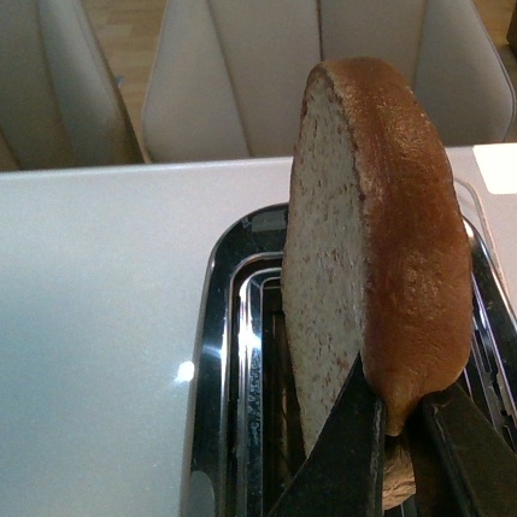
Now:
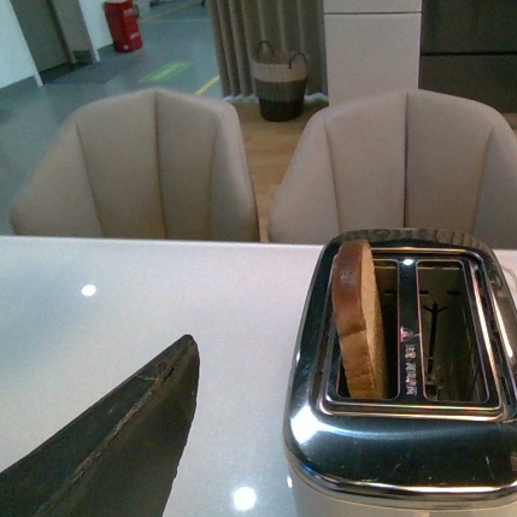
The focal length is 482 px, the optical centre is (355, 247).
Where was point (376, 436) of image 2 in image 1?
out of view
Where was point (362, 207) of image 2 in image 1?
[268, 94]
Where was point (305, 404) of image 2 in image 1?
out of view
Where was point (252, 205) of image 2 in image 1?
[115, 104]
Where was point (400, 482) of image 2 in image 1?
out of view
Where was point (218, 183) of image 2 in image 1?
[59, 74]
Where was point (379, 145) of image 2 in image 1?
[281, 3]
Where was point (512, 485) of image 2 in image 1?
out of view
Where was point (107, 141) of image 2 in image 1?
out of view
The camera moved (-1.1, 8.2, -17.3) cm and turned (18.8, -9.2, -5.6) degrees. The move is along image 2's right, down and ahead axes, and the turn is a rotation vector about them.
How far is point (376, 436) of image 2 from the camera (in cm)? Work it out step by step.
Same point in image 1: out of view, so can't triangulate
Depth ≈ 25.3 cm
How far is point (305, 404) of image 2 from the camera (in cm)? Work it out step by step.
Same point in image 1: out of view, so can't triangulate
Depth ≈ 27.3 cm
